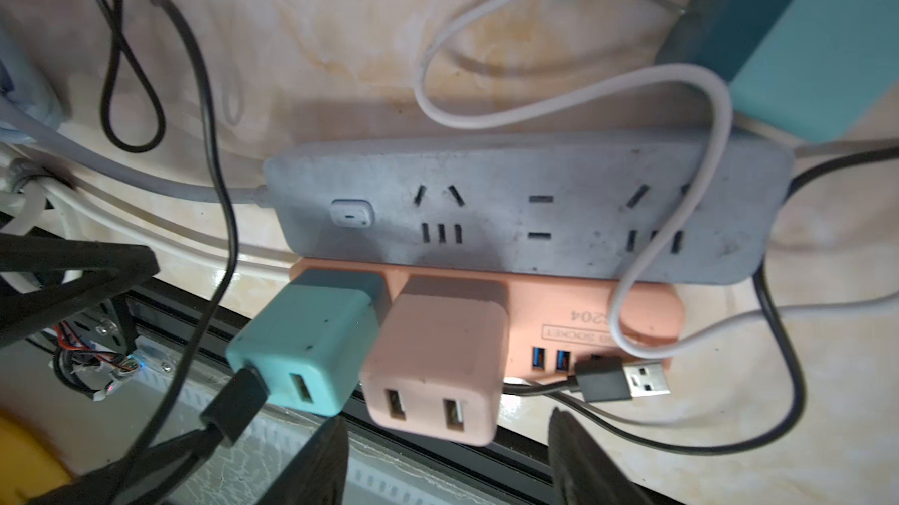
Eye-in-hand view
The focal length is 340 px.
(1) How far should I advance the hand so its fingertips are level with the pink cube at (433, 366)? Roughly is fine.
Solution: Looks like 1 cm.
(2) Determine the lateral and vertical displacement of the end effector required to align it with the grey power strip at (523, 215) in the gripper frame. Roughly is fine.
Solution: You'd move 3 cm right and 4 cm up.
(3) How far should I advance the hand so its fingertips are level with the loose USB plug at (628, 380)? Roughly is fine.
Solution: Looks like 3 cm.
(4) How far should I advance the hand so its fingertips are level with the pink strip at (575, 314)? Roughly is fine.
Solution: Looks like 4 cm.
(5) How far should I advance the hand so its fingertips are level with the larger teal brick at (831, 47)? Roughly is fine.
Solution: Looks like 3 cm.
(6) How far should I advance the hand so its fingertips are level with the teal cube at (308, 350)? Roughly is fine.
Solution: Looks like 2 cm.
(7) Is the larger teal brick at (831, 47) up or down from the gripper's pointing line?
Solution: You'd move up.
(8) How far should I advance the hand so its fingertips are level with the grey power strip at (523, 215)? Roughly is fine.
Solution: Looks like 5 cm.
